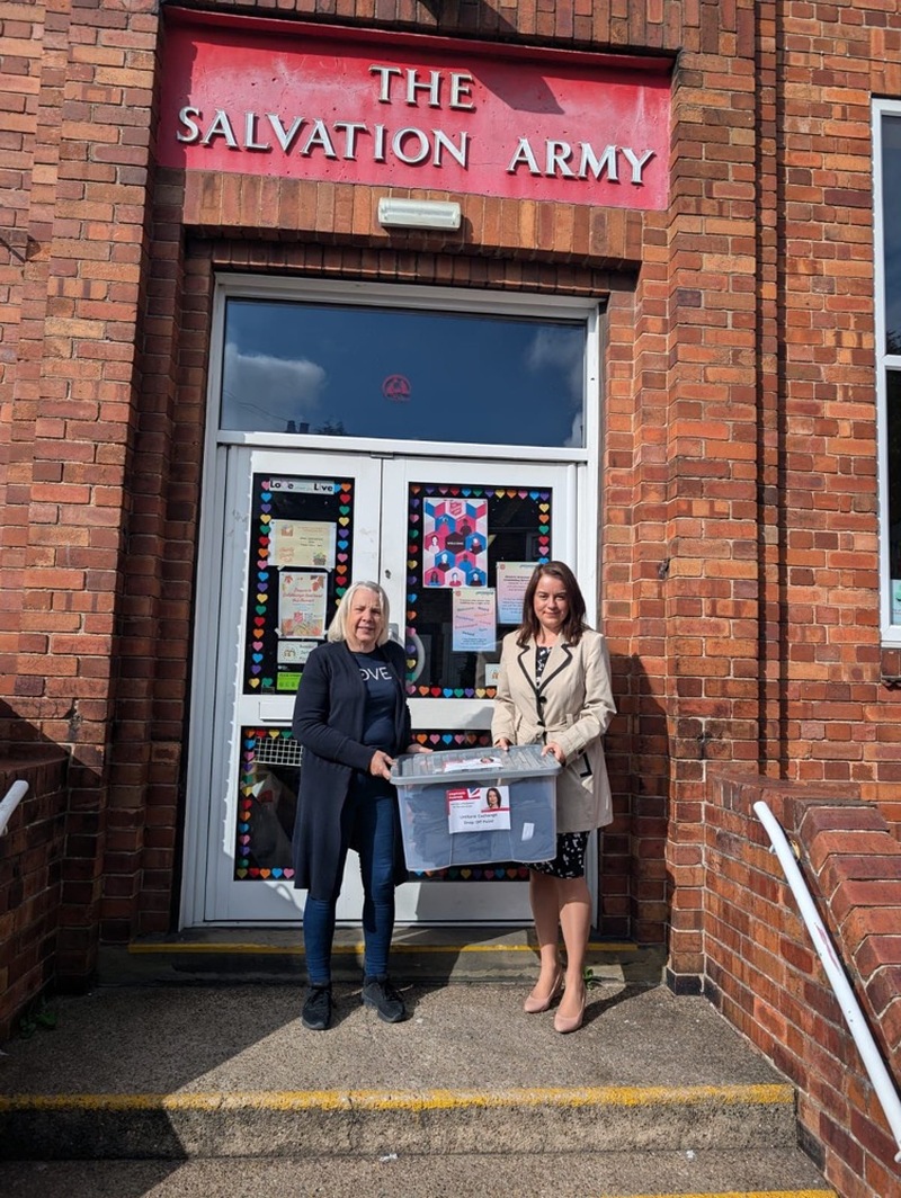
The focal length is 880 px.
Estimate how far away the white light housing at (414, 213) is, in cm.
419.1
